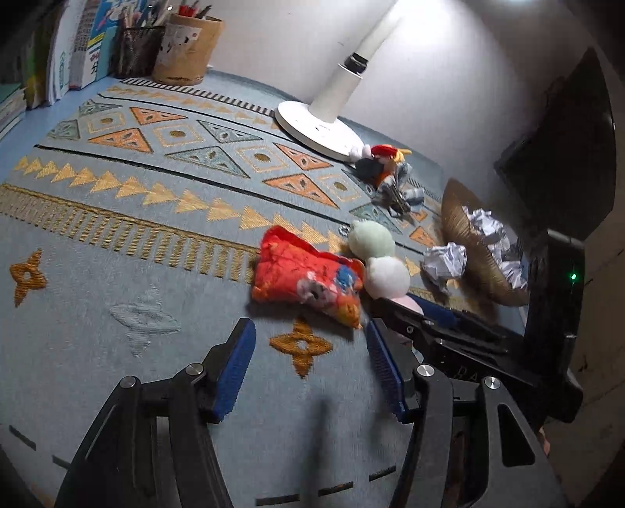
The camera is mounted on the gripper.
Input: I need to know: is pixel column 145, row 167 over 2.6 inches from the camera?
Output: yes
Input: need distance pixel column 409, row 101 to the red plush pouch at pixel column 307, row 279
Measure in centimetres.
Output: 45.7 centimetres
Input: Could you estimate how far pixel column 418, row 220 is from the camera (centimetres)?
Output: 35.0 centimetres
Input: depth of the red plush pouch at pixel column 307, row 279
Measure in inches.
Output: 5.8 inches
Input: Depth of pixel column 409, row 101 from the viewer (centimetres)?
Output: 38.0 centimetres
